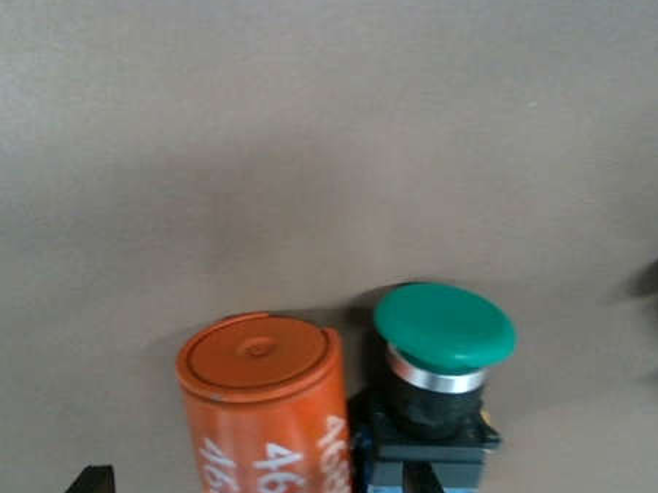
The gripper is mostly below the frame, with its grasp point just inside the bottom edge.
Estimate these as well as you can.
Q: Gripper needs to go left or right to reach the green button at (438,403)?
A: right
